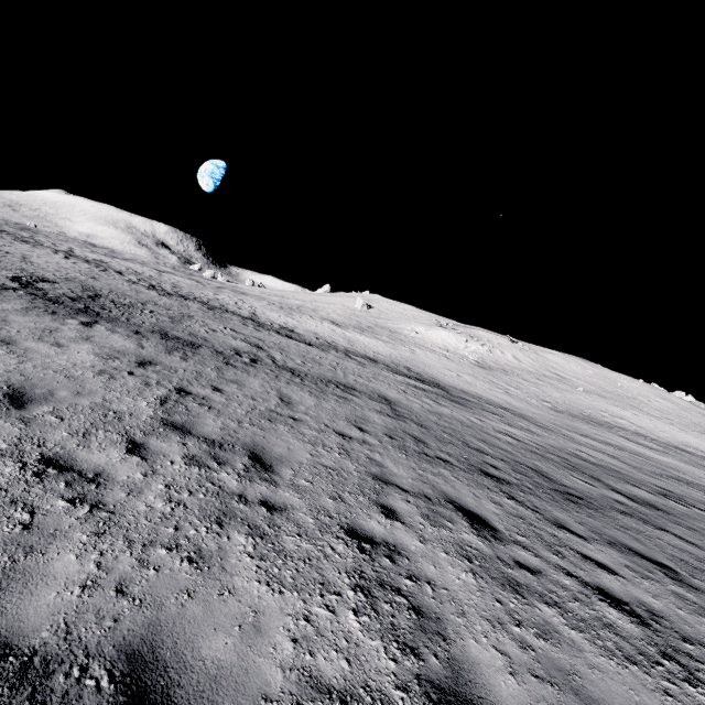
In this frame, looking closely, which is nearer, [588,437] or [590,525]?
[590,525]

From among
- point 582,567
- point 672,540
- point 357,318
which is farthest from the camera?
point 357,318

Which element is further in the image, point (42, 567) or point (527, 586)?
point (527, 586)

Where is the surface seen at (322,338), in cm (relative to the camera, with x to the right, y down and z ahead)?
(-286, -130, 3328)

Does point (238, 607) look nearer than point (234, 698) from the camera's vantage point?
No

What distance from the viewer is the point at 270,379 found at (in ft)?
40.6

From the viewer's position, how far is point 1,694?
7.27ft

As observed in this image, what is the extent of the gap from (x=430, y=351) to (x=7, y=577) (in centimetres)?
4384

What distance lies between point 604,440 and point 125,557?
96.9ft

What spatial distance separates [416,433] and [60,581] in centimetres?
956

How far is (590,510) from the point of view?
926 centimetres

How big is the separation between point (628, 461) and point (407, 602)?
69.1 feet

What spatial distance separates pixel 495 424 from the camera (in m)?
17.4

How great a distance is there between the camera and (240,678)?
8.98ft

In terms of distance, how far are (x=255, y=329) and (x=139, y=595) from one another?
22.5m

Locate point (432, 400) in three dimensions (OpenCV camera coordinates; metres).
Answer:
(4.24, 2.54, 18.70)

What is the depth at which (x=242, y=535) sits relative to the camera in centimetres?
429

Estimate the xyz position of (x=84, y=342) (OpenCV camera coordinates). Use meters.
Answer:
(-7.61, -0.30, 10.00)

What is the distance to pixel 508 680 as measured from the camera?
3.44 metres

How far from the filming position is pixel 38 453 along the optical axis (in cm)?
463

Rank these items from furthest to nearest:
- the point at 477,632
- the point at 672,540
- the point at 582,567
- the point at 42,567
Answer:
1. the point at 672,540
2. the point at 582,567
3. the point at 477,632
4. the point at 42,567

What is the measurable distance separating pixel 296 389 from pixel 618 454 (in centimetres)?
1967

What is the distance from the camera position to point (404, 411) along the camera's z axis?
46.0 feet
